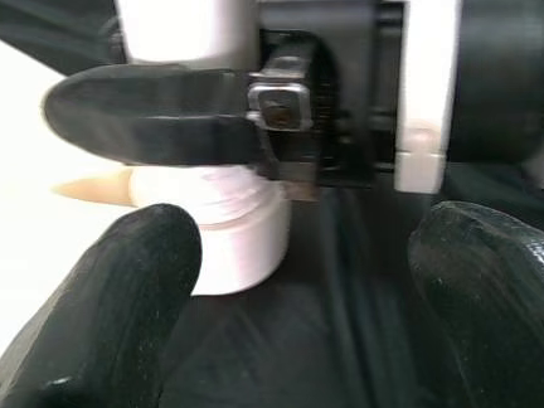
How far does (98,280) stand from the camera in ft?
0.226

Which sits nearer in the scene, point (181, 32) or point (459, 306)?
point (459, 306)

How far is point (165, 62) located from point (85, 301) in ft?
0.230

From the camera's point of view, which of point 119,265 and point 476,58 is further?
point 476,58

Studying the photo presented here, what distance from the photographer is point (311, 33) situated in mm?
108

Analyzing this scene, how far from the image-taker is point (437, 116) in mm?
108

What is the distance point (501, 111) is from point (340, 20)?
0.140 feet

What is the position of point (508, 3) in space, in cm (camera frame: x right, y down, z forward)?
(5.2, -4.5, 11.2)

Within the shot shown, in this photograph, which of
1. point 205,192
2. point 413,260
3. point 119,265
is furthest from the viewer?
point 205,192

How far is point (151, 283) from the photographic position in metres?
0.076

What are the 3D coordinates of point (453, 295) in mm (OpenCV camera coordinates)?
(30, 15, 85)

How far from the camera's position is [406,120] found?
0.111 metres

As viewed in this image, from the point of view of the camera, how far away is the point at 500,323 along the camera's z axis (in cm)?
7.0

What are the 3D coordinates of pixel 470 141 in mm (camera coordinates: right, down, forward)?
(47, -15, 121)

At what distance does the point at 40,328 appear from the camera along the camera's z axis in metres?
0.062

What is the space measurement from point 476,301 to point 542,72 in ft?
0.200

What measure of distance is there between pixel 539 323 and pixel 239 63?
85mm

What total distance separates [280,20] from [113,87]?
40 millimetres

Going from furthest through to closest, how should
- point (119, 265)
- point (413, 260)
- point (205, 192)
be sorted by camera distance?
point (205, 192), point (413, 260), point (119, 265)

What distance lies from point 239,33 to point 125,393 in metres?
0.084

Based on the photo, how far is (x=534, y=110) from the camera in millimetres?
113

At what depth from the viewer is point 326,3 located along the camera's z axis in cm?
10.5
